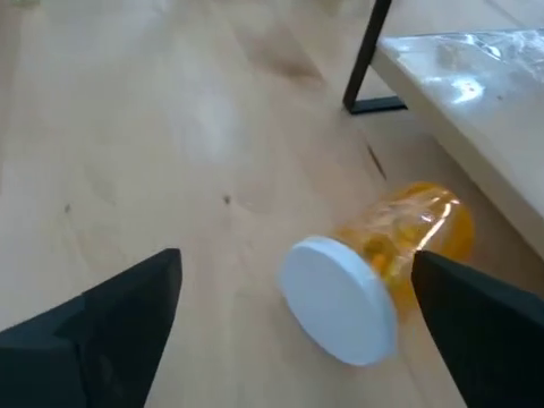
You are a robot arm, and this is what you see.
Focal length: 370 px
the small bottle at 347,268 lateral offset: 1.4 cm right.
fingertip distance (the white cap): 1.5 cm.
